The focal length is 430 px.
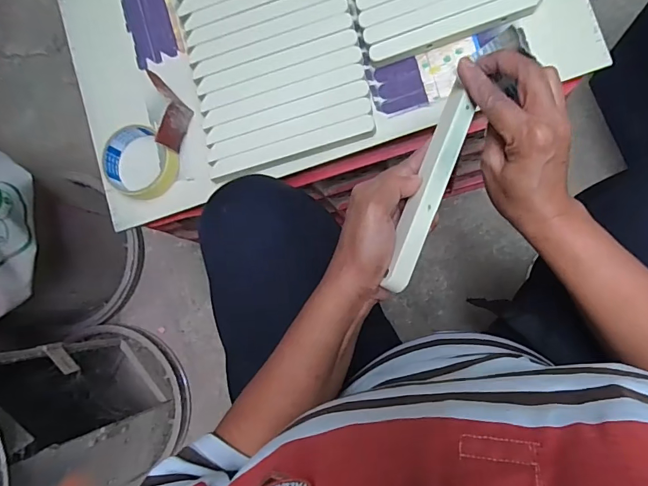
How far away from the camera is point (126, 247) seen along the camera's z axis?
2.774ft

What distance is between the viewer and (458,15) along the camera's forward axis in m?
0.484

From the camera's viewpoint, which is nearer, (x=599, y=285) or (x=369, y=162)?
(x=599, y=285)

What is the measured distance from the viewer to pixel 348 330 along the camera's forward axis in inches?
12.38

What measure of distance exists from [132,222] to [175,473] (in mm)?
329

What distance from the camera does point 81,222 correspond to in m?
0.770

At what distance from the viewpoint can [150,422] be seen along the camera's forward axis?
2.411 ft

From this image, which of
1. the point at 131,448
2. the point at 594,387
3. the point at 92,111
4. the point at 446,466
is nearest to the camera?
the point at 446,466

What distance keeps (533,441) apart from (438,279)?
0.591 m

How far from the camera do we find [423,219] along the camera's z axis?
1.017 ft

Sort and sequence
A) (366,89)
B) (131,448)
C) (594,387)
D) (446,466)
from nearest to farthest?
(446,466)
(594,387)
(366,89)
(131,448)

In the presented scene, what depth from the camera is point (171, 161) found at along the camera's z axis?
534 mm

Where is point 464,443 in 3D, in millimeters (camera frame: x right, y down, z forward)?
(63, 90, 178)

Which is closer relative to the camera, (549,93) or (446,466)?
(446,466)

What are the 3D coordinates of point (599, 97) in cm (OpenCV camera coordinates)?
(47.2, -24.7, 70.4)

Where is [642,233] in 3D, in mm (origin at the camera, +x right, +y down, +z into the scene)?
(266, -8, 330)

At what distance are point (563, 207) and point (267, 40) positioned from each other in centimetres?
38.7

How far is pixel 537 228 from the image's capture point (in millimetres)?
316

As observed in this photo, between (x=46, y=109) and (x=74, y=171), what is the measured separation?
0.435 feet

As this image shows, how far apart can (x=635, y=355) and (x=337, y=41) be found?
1.421ft

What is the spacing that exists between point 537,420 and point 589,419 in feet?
0.075

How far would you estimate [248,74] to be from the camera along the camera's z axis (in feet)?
1.741

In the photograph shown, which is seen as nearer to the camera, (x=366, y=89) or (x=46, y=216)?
(x=366, y=89)
